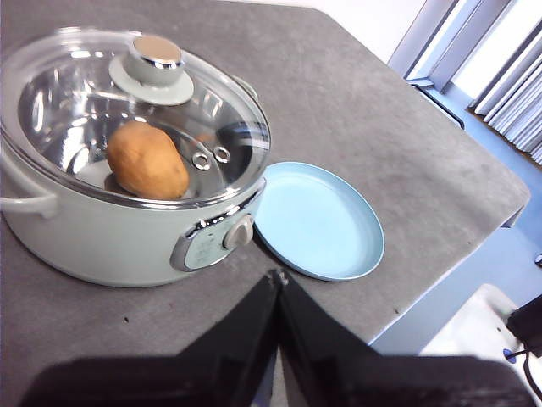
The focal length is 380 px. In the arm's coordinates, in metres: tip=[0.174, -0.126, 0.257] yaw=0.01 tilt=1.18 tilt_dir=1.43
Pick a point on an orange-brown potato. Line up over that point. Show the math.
Orange-brown potato: pixel (146, 160)
Going straight down, the gripper lands: below the picture
Offset right in the picture ≈ -0.076 m
Offset up in the picture ≈ 0.212 m
Picture right, in the arm's axes = (cos(yaw), sin(yaw)) = (cos(0.01), sin(0.01)) = (1.000, 0.010)
Picture up, in the arm's axes = (-sin(yaw), cos(yaw)) = (-0.010, 1.000)
Move = offset right * picture right + offset up * picture up = -0.076 * (1.000, 0.010) + 0.212 * (-0.010, 1.000) = (-0.078, 0.211) m
New position = tip + move = (0.174, -0.126) + (-0.078, 0.211) = (0.096, 0.085) m
Distance to move = sqrt((-0.078)^2 + 0.211^2) = 0.225 m
Lined up already (within 0.02 m)? 0.225 >= 0.02, so no
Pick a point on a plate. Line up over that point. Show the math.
Plate: pixel (322, 222)
Going straight down, the gripper lands: below the picture
Offset right in the picture ≈ 0.160 m
Offset up in the picture ≈ 0.292 m
Picture right, in the arm's axes = (cos(yaw), sin(yaw)) = (cos(0.01), sin(0.01)) = (1.000, 0.010)
Picture up, in the arm's axes = (-sin(yaw), cos(yaw)) = (-0.010, 1.000)
Move = offset right * picture right + offset up * picture up = 0.160 * (1.000, 0.010) + 0.292 * (-0.010, 1.000) = (0.157, 0.294) m
New position = tip + move = (0.174, -0.126) + (0.157, 0.294) = (0.331, 0.168) m
Distance to move = sqrt(0.157^2 + 0.294^2) = 0.333 m
Lined up already (within 0.02 m)? 0.333 >= 0.02, so no
